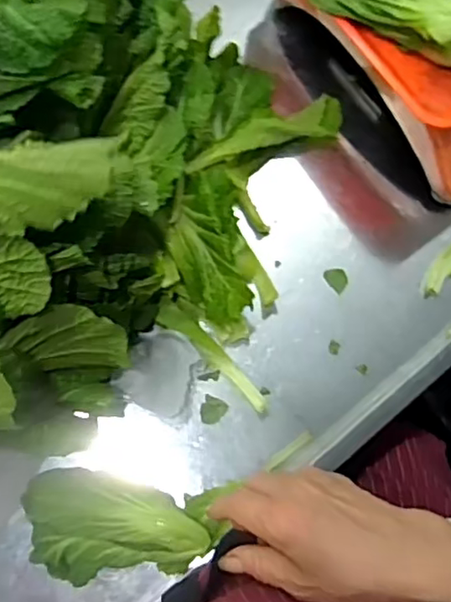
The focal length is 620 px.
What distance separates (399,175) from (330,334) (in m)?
0.189

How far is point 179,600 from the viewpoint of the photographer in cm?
44.9

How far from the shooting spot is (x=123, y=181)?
0.482 m

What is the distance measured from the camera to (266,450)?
1.842 feet

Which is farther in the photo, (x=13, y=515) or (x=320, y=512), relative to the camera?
(x=13, y=515)

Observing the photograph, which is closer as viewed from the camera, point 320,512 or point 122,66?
point 320,512

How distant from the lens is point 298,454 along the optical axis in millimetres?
553

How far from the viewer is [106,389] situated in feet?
1.750

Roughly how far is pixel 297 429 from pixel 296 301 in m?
0.124

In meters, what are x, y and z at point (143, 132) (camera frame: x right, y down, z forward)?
(-0.068, -0.140, 0.525)

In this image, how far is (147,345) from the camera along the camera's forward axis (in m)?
0.582

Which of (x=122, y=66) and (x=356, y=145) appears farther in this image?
(x=356, y=145)

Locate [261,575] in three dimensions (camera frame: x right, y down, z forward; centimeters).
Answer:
(2.3, 17.6, 38.5)

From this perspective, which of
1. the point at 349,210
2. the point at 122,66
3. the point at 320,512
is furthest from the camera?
the point at 349,210

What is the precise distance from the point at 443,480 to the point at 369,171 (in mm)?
323

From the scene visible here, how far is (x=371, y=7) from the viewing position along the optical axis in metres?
0.507

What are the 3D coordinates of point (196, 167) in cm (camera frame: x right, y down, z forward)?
(-2.6, -11.8, 55.7)

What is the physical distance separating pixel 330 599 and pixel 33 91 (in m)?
0.376

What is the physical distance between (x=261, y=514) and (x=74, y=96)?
30.2cm

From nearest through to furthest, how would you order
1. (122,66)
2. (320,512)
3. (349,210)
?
(320,512) < (122,66) < (349,210)

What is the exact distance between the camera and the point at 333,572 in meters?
0.347

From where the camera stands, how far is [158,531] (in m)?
0.519

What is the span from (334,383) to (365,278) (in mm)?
110
